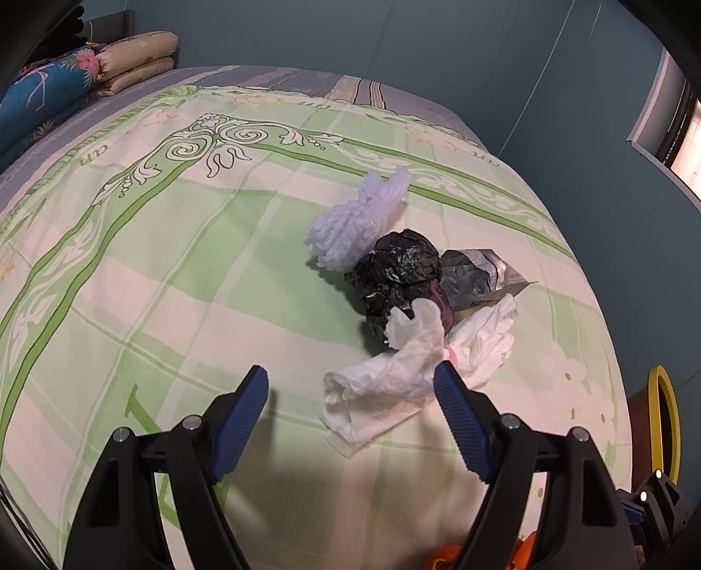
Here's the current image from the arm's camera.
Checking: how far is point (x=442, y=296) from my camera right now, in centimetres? 15.2cm
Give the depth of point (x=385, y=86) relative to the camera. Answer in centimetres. 102.9cm
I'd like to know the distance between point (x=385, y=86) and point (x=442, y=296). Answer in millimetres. 1376mm
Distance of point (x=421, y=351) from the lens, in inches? 3.8in
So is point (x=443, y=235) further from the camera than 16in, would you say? no
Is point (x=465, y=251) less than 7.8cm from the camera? no
